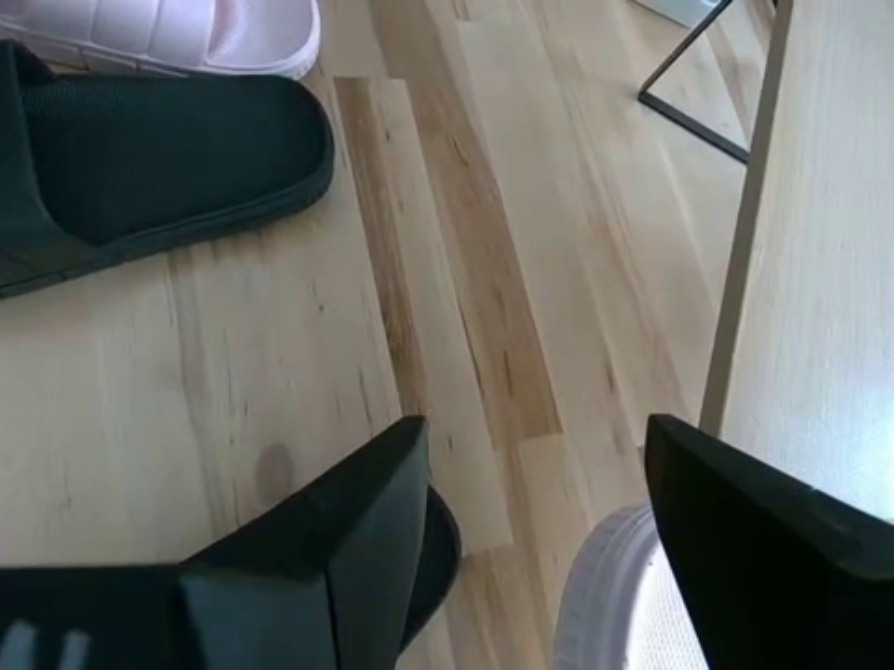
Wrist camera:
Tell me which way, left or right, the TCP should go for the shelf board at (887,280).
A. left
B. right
B.
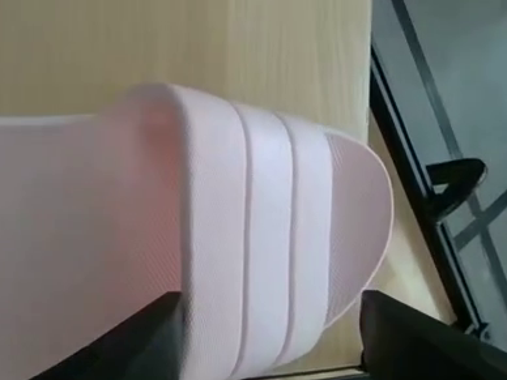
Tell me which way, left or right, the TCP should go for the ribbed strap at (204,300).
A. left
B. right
A.
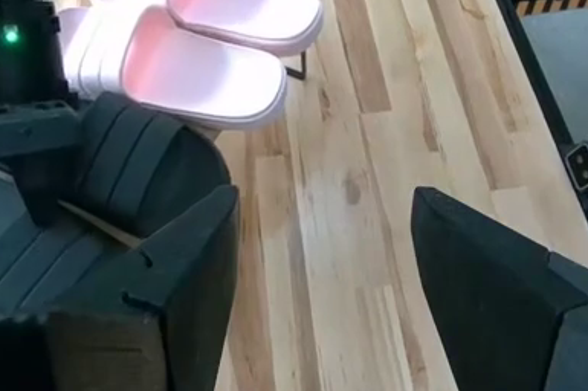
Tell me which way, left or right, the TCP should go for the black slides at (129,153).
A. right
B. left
B.
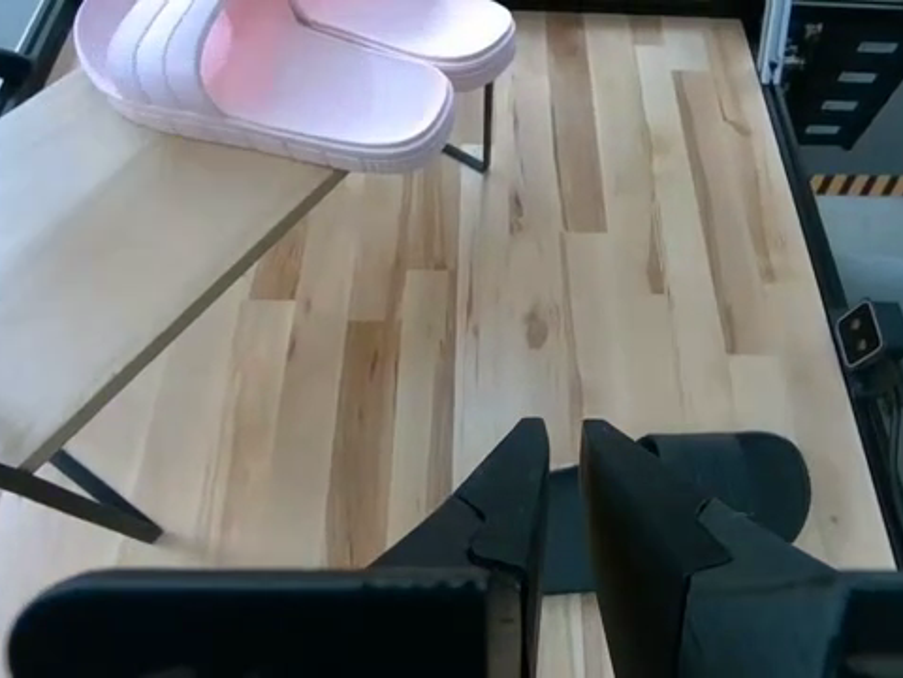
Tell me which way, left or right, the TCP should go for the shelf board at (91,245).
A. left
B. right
A.
